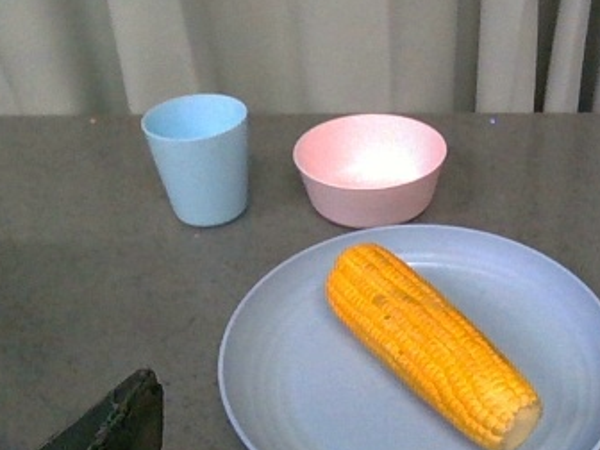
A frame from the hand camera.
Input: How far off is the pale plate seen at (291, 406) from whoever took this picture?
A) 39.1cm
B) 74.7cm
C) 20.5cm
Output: A) 39.1cm
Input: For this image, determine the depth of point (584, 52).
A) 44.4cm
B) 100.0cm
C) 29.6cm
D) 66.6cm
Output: D) 66.6cm
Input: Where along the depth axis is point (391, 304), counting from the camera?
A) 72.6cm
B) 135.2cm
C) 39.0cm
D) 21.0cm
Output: C) 39.0cm
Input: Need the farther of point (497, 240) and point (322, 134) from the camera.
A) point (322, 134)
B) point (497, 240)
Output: A) point (322, 134)
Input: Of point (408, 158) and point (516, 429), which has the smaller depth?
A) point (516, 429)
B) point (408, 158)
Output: A) point (516, 429)
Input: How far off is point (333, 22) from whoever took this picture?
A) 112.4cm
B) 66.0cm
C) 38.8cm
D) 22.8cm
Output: B) 66.0cm
